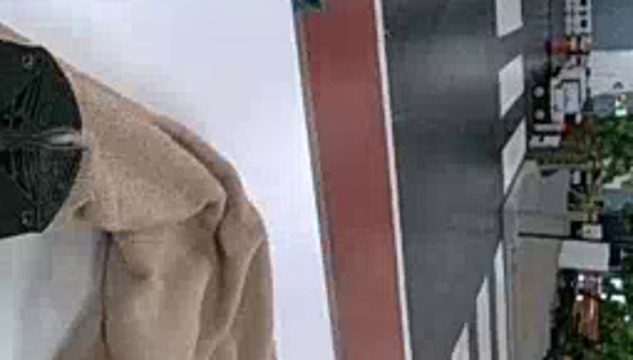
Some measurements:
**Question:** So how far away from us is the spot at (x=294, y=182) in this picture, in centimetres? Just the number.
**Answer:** 58.4

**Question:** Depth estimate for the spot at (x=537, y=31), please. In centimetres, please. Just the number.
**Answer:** 947.7

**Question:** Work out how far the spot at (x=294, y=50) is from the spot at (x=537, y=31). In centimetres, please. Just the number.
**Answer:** 998.4

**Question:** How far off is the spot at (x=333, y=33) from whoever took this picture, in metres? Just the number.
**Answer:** 2.506

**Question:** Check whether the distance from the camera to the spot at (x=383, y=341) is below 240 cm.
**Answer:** no

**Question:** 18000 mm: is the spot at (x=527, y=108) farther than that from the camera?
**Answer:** no

